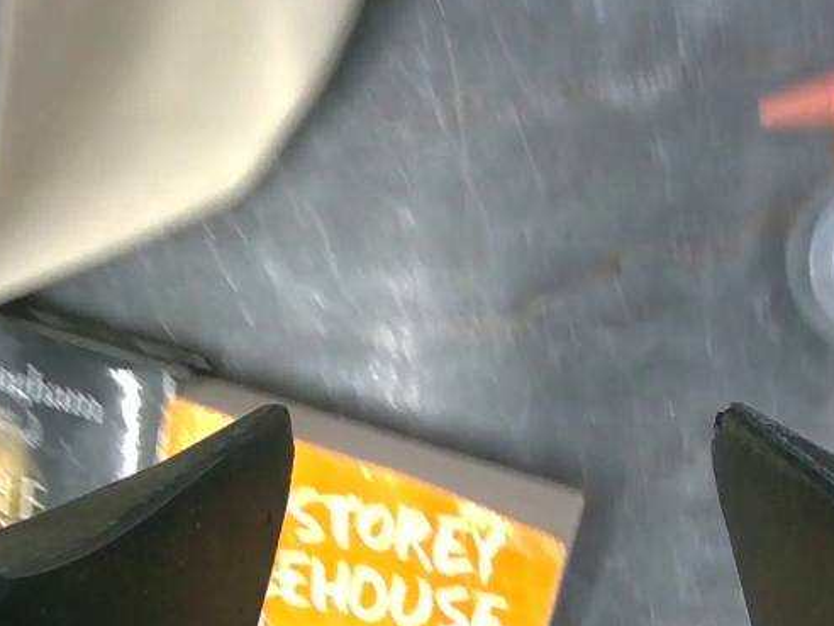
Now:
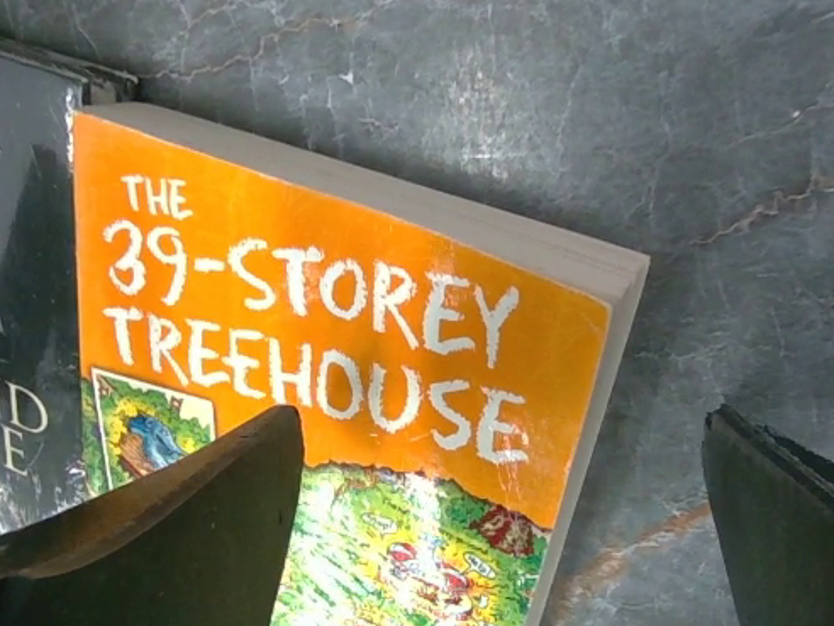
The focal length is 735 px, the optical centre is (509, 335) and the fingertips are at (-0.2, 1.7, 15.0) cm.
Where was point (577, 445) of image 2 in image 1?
out of view
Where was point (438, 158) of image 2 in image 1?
[435, 425]
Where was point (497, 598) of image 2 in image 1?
out of view
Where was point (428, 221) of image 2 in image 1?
[436, 479]
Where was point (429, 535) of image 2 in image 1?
out of view
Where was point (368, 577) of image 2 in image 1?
out of view
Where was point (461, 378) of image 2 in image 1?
[462, 591]
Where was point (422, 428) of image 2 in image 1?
out of view
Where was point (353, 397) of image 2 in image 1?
[380, 605]
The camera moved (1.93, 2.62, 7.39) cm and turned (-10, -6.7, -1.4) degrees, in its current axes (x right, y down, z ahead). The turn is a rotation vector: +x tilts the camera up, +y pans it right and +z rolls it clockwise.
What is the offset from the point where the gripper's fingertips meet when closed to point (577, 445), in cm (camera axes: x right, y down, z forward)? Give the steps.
In image 1: out of view, so can't triangulate
Depth ≈ 13.7 cm
Right of the camera = (x − centre x) × depth ÷ focal length = (577 − 509) × 13.7 ÷ 735 = 1.3 cm
Down from the camera = (y − centre y) × depth ÷ focal length = (445 − 335) × 13.7 ÷ 735 = 2.1 cm
From the fingertips = (right, down, depth) − fingertips = (1.3, 2.1, 13.7) − (-0.2, 1.7, 15.0) = (1.5, 0.4, -1.3) cm
If I closed now, would that point be between the fingertips? yes
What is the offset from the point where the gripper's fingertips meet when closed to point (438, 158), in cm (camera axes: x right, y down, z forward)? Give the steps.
In image 1: (435, 425)
Lens distortion: small
With the camera's turn undone = (435, 425) rotated by (10, 6.7, 1.4) degrees = (521, 295)
Parallax in y = 295 − 158 = 137 px
Pixels from centre = 295 − 335 = -40 px
Depth = (focal length × move down − pixels from centre × move ahead) ÷ parallax = (735 × 2.62 − (-40) × 7.39) ÷ 137 = (1925.7 − (-295.6)) ÷ 137 = 2221.3 ÷ 137 = 16.2 cm
Right of the camera = (x − centre x) × depth ÷ focal length = (438 − 509) × 16.2 ÷ 735 = -1.6 cm
Down from the camera = (y − centre y) × depth ÷ focal length = (158 − 335) × 16.2 ÷ 735 = -3.9 cm
From the fingertips = (right, down, depth) − fingertips = (-1.6, -3.9, 16.2) − (-0.2, 1.7, 15.0) = (-1.4, -5.6, 1.2) cm
If I closed now, would that point be between the fingertips? no
